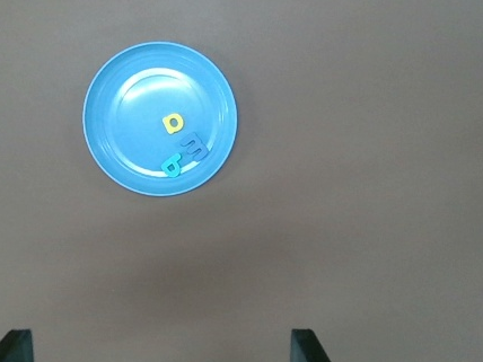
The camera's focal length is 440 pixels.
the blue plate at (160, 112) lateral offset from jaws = left by 0.030 m
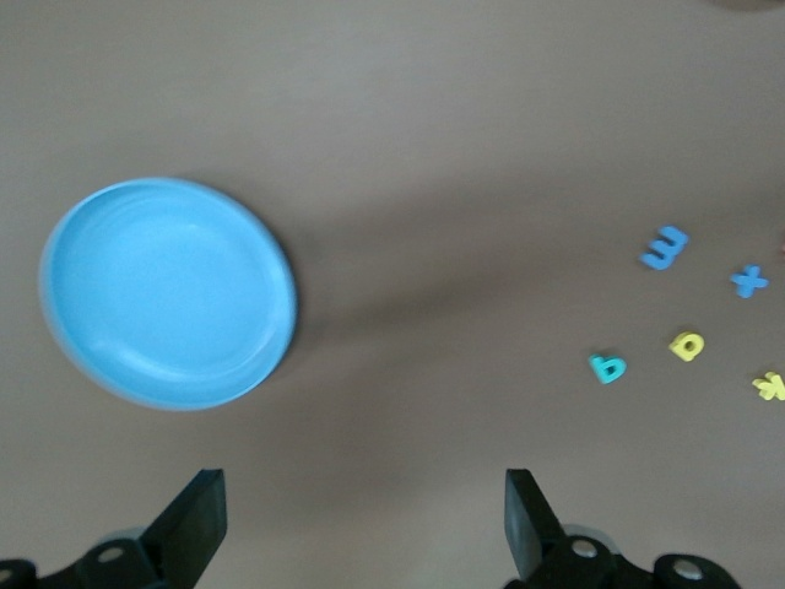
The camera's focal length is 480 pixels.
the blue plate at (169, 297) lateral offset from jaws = left by 0.183 m
